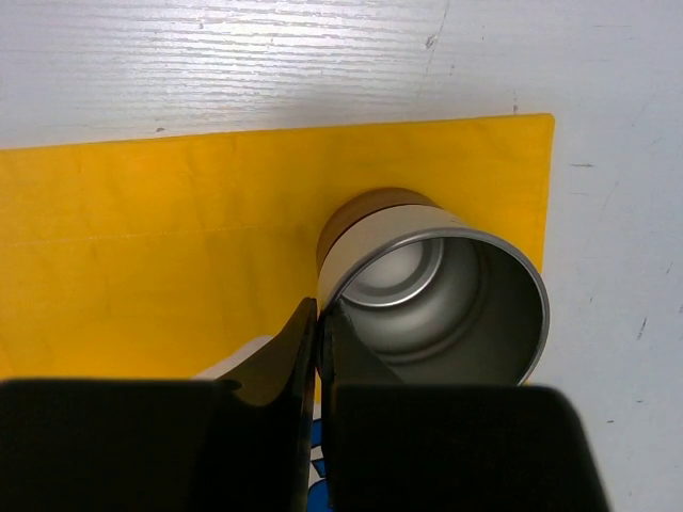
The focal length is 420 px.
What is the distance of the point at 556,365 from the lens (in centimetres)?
24.8

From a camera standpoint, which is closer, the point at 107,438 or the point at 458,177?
the point at 107,438

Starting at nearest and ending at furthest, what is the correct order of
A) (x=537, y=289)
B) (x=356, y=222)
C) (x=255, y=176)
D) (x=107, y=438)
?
(x=107, y=438) → (x=537, y=289) → (x=356, y=222) → (x=255, y=176)

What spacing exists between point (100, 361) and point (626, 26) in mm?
299

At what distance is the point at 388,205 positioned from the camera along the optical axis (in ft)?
0.59

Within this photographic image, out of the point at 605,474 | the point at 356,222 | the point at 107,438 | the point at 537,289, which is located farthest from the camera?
the point at 605,474

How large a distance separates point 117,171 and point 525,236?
7.77 inches

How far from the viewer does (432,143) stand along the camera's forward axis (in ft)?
0.63

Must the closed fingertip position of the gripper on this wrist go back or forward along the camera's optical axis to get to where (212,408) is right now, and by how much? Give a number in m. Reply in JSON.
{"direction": "back", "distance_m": 0.116}

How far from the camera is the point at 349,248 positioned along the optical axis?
14.9 cm

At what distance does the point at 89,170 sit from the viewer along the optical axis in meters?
0.18

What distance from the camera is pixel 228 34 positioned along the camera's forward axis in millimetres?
169

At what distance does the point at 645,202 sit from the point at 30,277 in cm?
30.9

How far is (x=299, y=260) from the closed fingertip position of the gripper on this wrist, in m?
0.06

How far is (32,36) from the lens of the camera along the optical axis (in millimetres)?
163

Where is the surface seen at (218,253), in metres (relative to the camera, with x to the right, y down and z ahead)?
(-0.060, -0.004, 0.202)

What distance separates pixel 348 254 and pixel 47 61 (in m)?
0.15

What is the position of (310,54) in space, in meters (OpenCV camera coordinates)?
(-0.013, -0.087, 0.175)

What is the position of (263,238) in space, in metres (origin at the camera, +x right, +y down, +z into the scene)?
(-0.038, -0.012, 0.201)

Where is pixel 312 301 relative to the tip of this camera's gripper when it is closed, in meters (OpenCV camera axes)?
(-0.004, -0.003, -0.009)

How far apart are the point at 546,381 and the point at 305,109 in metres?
0.21

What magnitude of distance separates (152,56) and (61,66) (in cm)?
3.7

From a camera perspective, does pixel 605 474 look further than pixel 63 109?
Yes

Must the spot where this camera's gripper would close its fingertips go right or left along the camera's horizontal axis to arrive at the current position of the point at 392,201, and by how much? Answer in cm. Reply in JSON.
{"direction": "right", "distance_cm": 2.8}

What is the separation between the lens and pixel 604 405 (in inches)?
10.38

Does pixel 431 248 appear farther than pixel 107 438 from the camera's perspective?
Yes

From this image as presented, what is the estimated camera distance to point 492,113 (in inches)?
7.48
